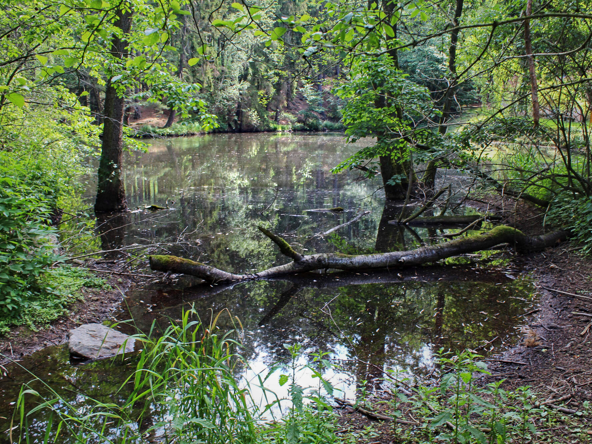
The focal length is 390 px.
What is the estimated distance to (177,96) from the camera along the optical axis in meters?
6.67

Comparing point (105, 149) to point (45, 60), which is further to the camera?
point (105, 149)

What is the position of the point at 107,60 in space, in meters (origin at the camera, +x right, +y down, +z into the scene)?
(-3.22, -2.77, 6.70)

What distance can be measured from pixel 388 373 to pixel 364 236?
489cm

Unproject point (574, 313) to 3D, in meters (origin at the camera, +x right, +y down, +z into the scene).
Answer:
(3.08, 1.01, 4.20)

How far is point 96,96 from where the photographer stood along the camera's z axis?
1792 centimetres

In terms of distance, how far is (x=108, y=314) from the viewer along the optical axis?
16.3 ft

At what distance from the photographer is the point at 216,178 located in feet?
49.9

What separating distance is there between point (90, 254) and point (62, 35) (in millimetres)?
5026

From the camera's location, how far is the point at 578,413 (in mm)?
2536

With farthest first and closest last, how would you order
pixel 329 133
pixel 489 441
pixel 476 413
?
pixel 329 133 > pixel 476 413 > pixel 489 441

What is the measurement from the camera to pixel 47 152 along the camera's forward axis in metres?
8.03

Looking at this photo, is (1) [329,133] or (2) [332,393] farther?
(1) [329,133]

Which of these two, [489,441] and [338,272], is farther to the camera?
[338,272]

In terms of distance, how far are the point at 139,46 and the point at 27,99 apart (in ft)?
16.6

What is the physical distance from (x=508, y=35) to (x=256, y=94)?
29.7m

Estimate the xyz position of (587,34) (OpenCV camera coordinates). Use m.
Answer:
(5.00, -3.21, 6.53)

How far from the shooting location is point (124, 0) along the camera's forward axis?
2.79m

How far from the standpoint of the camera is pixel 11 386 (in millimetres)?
3580

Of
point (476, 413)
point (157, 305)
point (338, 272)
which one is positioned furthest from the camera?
point (338, 272)

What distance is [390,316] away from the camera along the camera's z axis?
4885 millimetres

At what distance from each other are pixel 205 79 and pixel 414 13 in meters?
27.8

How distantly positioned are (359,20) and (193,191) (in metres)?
11.2
